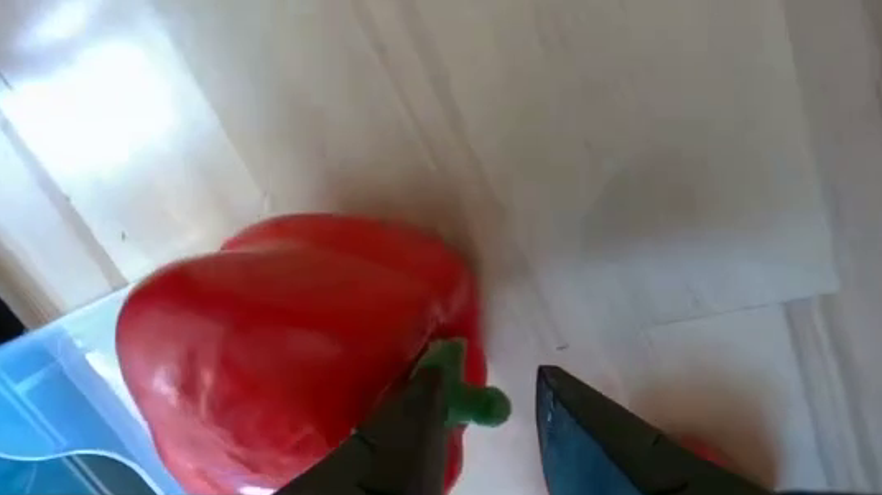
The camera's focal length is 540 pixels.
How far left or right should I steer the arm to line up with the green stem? left 0.6 centimeters
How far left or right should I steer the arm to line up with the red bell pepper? left 3.8 centimeters
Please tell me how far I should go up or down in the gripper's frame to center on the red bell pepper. up 0.9 centimeters
